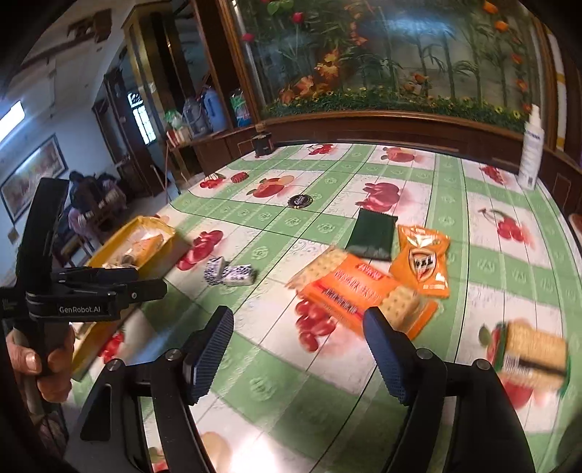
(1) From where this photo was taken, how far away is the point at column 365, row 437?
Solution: 10.7cm.
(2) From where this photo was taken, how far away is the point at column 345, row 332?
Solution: 17.3cm.
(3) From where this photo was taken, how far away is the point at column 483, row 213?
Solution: 23.1cm.
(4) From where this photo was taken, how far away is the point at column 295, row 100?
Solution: 112.8cm.
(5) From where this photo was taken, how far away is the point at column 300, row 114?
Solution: 114.6cm.
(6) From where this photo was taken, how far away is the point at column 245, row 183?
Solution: 45.4cm.
